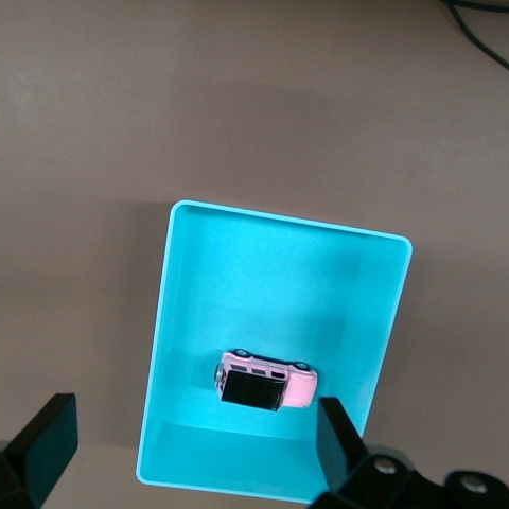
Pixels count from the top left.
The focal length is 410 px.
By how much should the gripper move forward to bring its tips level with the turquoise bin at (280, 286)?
roughly 33.5 cm
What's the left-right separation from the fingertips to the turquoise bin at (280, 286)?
7.8 cm right
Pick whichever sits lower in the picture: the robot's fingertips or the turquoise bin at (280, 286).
the robot's fingertips
